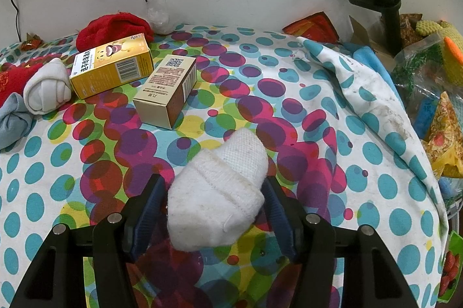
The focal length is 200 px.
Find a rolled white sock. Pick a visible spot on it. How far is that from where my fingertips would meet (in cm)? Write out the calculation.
Where the fingertips would meet: at (215, 183), depth ≈ 12.9 cm
Rolled white sock: at (217, 193), depth ≈ 8.7 cm
Ahead = object depth - fingertip depth = 8.7 - 12.9 = -4.2 cm
Right of the fingertips ≈ 0.1 cm
Down from the fingertips ≈ -0.7 cm
Straight-line distance = sqrt(ahead^2 + right^2 + down^2) = sqrt((-4.2)^2 + 0.1^2 + (-0.7)^2) = 4.3 cm
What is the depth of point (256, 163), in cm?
10.0
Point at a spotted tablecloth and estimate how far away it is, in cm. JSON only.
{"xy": [311, 109], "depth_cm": 16.1}
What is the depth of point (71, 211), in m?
0.10
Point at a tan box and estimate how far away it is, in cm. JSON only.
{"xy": [168, 90], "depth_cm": 13.7}
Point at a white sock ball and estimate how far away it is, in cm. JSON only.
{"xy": [46, 87], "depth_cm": 13.7}
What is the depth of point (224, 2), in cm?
24.5
